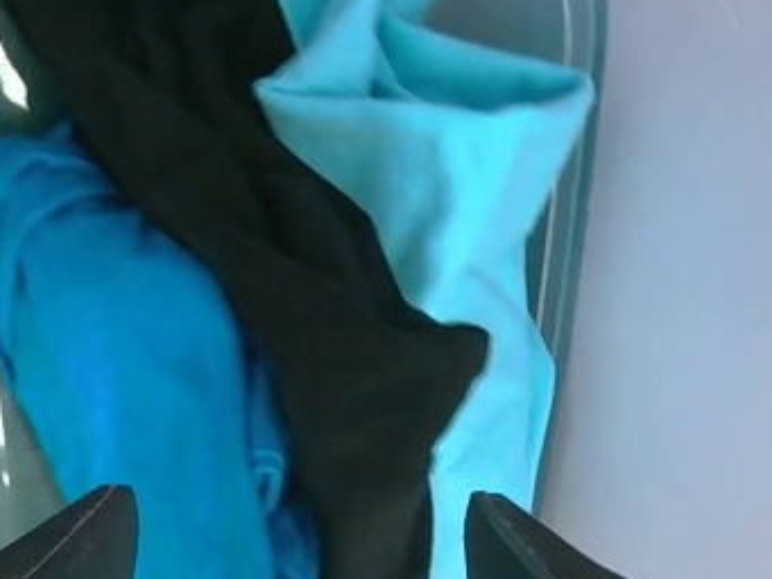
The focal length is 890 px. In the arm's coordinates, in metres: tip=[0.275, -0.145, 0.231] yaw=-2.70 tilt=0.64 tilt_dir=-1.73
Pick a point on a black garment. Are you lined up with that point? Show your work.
Black garment: pixel (155, 53)
Where the gripper would land if it went straight down: (140, 315)
Gap right in the image ≈ 0.015 m
Gap up in the image ≈ 0.071 m
Image right, in the arm's axes = (cos(yaw), sin(yaw)) = (cos(-2.70), sin(-2.70)) = (-0.904, -0.427)
Image up, in the arm's axes = (-sin(yaw), cos(yaw)) = (0.427, -0.904)
Move = gap right · image right + gap up · image up = 0.015 · (-0.904, -0.427) + 0.071 · (0.427, -0.904) = (0.017, -0.071) m
Goal = tip + move = (0.275, -0.145) + (0.017, -0.071) = (0.292, -0.216) m
Length of the move = √(0.017² + (-0.071)²) = 0.073 m
Lined up (within 0.02 m)? 0.073 ≥ 0.02, so no
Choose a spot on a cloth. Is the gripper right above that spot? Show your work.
Cloth: pixel (447, 132)
Where the gripper would land if it went straight down: (140, 315)
Gap right in the image ≈ 0.079 m
Gap up in the image ≈ 0.051 m
Image right, in the arm's axes = (cos(yaw), sin(yaw)) = (cos(-2.70), sin(-2.70)) = (-0.904, -0.427)
Image up, in the arm's axes = (-sin(yaw), cos(yaw)) = (0.427, -0.904)
Move = gap right · image right + gap up · image up = 0.079 · (-0.904, -0.427) + 0.051 · (0.427, -0.904) = (-0.050, -0.080) m
Goal = tip + move = (0.275, -0.145) + (-0.050, -0.080) = (0.225, -0.225) m
Length of the move = √((-0.050)² + (-0.080)²) = 0.094 m
Lined up (within 0.02 m)? 0.094 ≥ 0.02, so no
